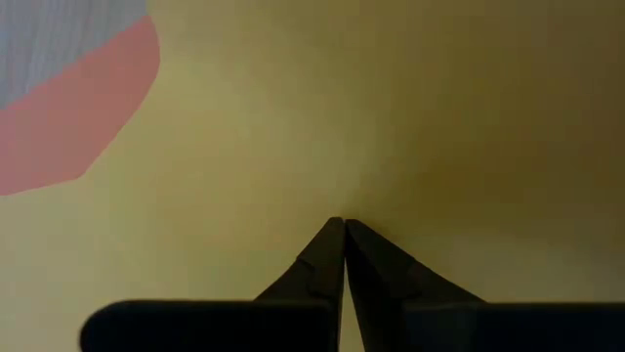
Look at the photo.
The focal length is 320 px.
Prompt: From where this photo was taken, how far away is the spot at pixel (170, 193)?
Response: 4.5 inches.

Prompt: What distance separates the spot at pixel (167, 93) from the spot at pixel (54, 321)?
Response: 4.2 inches.

Prompt: Which one's further back, the spot at pixel (121, 249) or the spot at pixel (418, 80)?
Response: The spot at pixel (121, 249).

Prompt: Which is closer to the camera if you compare the spot at pixel (252, 115) and the spot at pixel (54, 321)?
Response: The spot at pixel (252, 115).

Prompt: What depth does the camera see the spot at pixel (167, 93) at?
Response: 4.5 inches.

Prompt: The spot at pixel (39, 277) — depth?
Response: 5.1 inches.

